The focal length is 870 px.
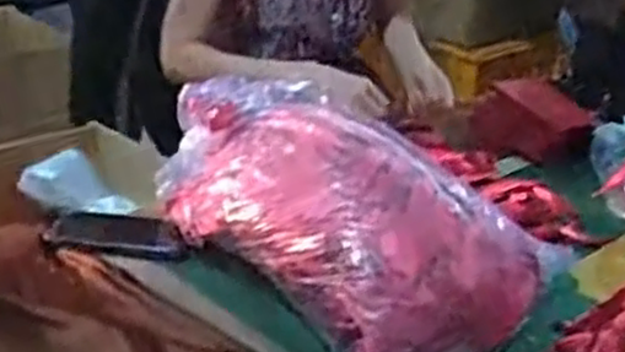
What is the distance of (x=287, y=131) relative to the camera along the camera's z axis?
890 mm

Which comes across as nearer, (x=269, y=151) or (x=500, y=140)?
(x=269, y=151)

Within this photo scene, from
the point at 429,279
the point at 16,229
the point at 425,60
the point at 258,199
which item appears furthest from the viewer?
the point at 425,60

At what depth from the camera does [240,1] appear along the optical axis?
141.0cm

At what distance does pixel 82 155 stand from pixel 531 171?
2.623 ft

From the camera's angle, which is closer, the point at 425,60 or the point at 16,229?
the point at 16,229

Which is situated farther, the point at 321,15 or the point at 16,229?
the point at 321,15

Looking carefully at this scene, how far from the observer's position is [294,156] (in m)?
0.85

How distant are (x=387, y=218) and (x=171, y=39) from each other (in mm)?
737

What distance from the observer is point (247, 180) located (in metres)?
0.87

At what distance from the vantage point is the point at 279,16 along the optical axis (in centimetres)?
142.6

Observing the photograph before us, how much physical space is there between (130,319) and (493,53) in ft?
5.36

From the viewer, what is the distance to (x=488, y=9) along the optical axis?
242.2 centimetres

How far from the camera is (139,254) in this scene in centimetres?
96.4

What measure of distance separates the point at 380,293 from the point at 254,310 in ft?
0.60

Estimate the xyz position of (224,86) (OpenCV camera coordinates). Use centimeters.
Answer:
(-10.3, -10.4, 101.3)

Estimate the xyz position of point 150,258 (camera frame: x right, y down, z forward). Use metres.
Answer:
(-0.177, 0.090, 0.959)

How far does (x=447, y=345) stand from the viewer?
771 millimetres

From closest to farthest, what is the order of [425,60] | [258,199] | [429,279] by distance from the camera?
1. [429,279]
2. [258,199]
3. [425,60]

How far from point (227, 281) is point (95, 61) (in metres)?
1.10

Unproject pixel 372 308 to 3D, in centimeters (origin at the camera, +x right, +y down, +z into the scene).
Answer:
(5.2, 11.3, 74.4)

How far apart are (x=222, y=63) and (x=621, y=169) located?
0.61 meters

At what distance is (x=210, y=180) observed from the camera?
926mm
